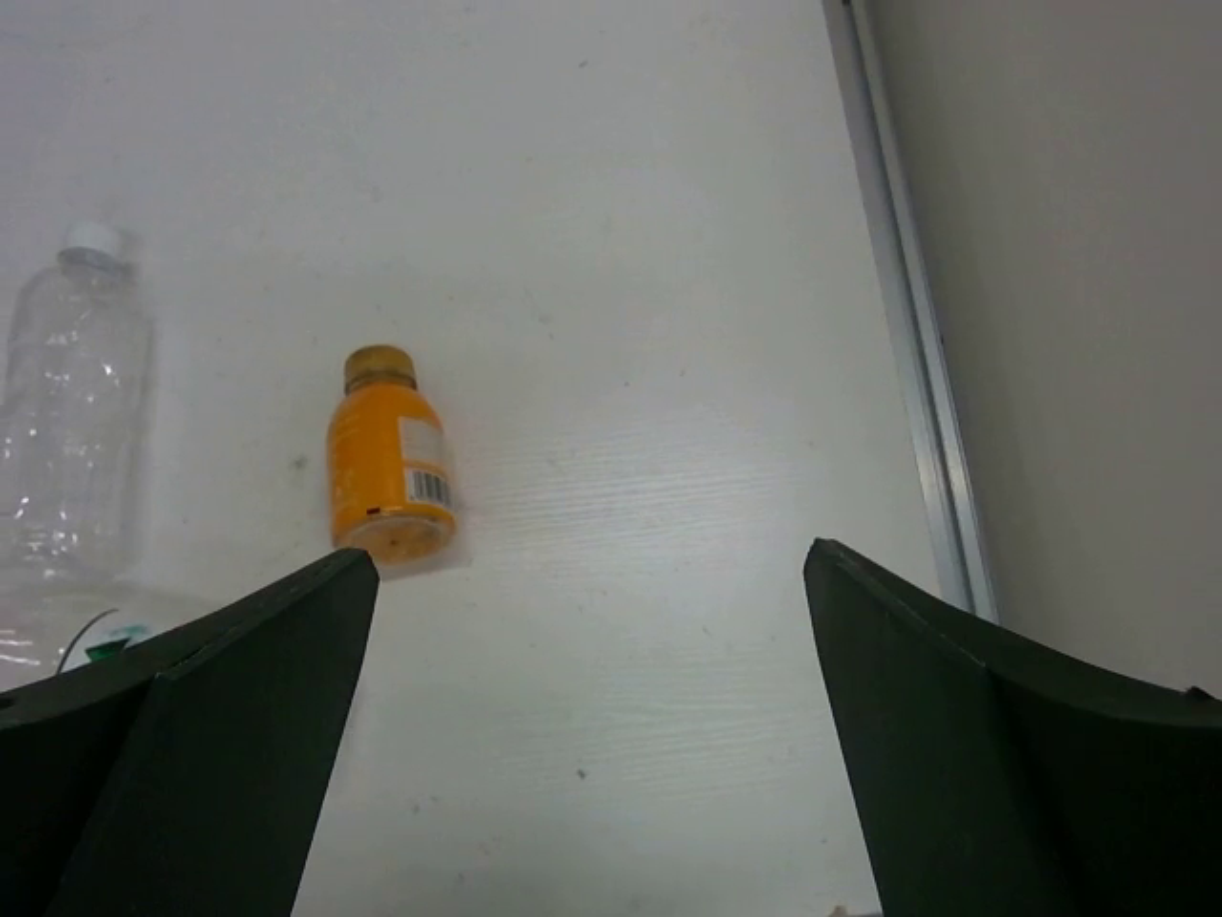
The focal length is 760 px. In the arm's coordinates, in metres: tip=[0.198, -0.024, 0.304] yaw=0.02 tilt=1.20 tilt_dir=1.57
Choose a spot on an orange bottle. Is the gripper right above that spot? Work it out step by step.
Orange bottle: at (392, 497)
Spot straight below the gripper: (582, 663)
Gap right in the image ≈ -0.093 m
Gap up in the image ≈ 0.073 m
Image right, in the arm's axes = (cos(yaw), sin(yaw)) = (cos(0.02), sin(0.02)) = (1.000, 0.020)
Image up, in the arm's axes = (-sin(yaw), cos(yaw)) = (-0.020, 1.000)
Move = gap right × image right + gap up × image up = -0.093 × (1.000, 0.020) + 0.073 × (-0.020, 1.000) = (-0.094, 0.071) m
New position = tip + move = (0.198, -0.024) + (-0.094, 0.071) = (0.104, 0.047) m
Distance to move = √((-0.094)² + 0.071²) = 0.118 m
Lined up (within 0.02 m)? 0.118 ≥ 0.02, so no
